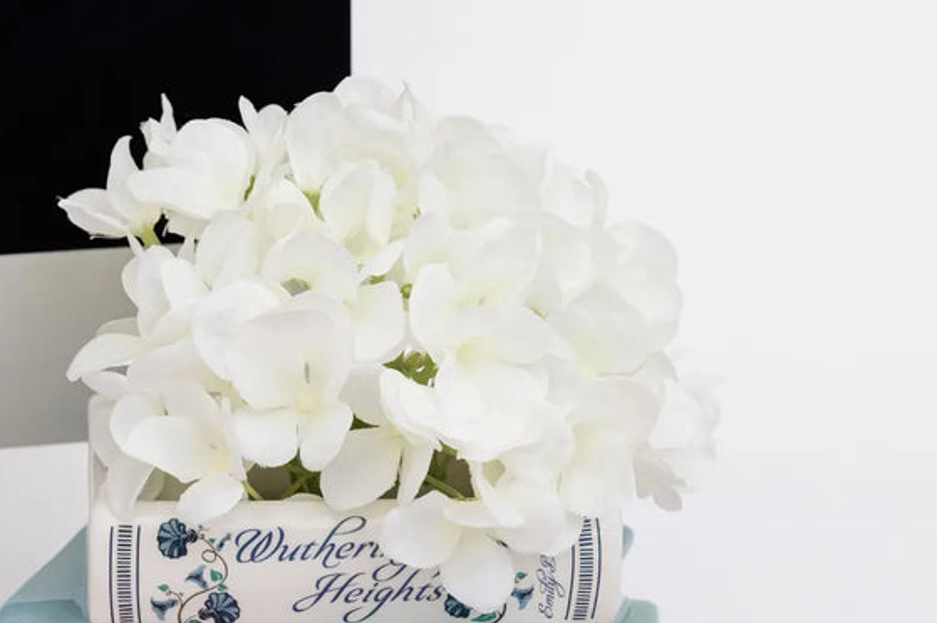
Question: How far from the camera would you say the white flower bouquet is? (Unit: cm) Round it. Tell me briefly.
Answer: Around 86 cm.

Question: How much length does the white flower bouquet have? (Unit: cm) Round it. Answer in a sentence.
Answer: It's about 18 cm long.

